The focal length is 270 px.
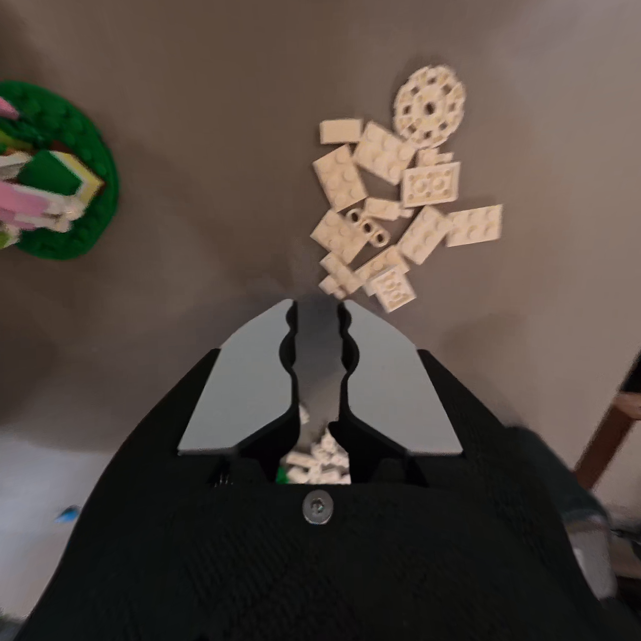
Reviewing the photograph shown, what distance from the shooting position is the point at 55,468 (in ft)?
0.70

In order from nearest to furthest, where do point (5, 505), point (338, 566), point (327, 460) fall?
point (338, 566) < point (327, 460) < point (5, 505)

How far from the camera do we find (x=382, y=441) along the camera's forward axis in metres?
0.07

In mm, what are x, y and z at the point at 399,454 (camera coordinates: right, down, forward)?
(18, 32, 63)

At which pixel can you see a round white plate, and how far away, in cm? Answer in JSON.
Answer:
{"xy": [430, 108], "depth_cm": 11.5}

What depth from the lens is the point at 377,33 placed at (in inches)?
4.22

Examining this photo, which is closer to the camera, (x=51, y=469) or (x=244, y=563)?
(x=244, y=563)

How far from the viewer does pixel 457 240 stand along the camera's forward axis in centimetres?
13.2

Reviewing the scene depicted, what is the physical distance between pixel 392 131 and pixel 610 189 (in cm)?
10.6

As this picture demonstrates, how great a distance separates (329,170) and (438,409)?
10.9 centimetres

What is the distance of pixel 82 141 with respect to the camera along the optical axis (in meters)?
0.12

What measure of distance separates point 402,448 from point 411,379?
0.079 ft

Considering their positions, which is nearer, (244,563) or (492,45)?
(244,563)

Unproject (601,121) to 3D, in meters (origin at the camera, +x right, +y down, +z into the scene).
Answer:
(0.121, -0.086, 0.116)

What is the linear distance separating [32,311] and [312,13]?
211mm

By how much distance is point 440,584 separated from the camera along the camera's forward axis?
1.61 inches

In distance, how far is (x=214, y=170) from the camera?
128 mm

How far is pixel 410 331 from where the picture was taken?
157 millimetres
